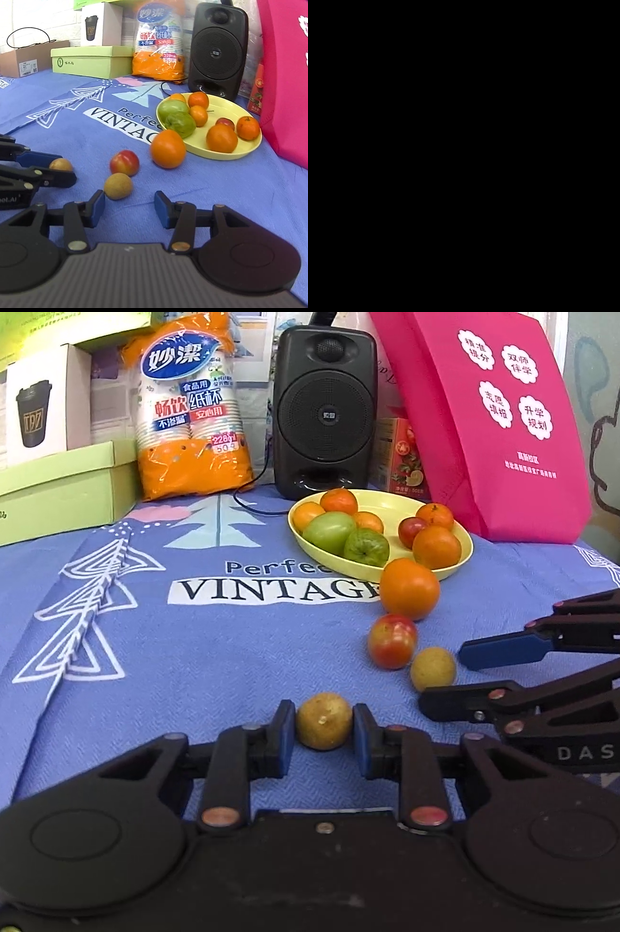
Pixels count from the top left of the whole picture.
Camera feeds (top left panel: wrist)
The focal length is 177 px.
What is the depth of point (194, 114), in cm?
25.8
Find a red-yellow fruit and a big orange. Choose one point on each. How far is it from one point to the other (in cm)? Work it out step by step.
Red-yellow fruit: pixel (124, 163), depth ~ 18.1 cm
Big orange: pixel (168, 149), depth ~ 18.7 cm
Difference across the image ~ 4.9 cm
Depth difference = 18.7 - 18.1 = 0.6 cm
Distance = sqrt(difference across the image**2 + depth difference**2) = sqrt(4.9**2 + 0.6**2) = 4.9 cm
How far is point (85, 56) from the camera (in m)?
0.44
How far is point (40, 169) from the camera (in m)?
0.14
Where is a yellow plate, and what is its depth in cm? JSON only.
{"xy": [243, 148], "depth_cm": 21.8}
